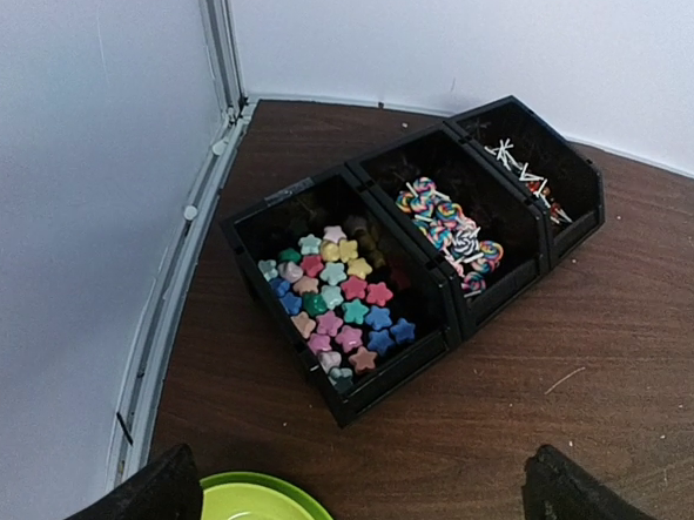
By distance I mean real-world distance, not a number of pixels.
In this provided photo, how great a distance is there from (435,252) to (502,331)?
11.9 centimetres

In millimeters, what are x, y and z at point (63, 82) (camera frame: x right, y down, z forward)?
(-203, -127, 214)

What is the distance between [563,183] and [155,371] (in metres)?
0.471

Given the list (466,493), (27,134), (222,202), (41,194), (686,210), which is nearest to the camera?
(27,134)

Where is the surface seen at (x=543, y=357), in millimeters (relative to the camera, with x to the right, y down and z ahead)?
(185, 92, 334)

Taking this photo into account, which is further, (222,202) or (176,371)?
(222,202)

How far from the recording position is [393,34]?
44.4 cm

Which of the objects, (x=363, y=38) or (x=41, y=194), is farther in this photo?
(x=363, y=38)

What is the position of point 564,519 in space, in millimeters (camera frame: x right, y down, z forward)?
(50, 60, 68)

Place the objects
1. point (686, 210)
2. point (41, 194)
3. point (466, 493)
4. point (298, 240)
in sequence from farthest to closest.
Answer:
point (686, 210) > point (298, 240) > point (466, 493) > point (41, 194)

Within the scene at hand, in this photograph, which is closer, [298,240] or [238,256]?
[238,256]

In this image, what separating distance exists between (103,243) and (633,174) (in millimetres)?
681

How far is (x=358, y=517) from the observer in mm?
261

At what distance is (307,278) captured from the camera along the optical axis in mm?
354

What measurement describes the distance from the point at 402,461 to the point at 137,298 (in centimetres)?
30.0

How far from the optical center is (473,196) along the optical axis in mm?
382

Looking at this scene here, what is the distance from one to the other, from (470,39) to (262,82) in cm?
29.5

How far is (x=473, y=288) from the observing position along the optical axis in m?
0.359

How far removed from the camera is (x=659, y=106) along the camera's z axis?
43.3 centimetres

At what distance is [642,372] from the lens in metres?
0.323

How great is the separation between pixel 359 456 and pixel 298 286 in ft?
0.507

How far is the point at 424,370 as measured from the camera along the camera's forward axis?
298 millimetres

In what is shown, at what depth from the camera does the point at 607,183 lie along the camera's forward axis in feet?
1.523
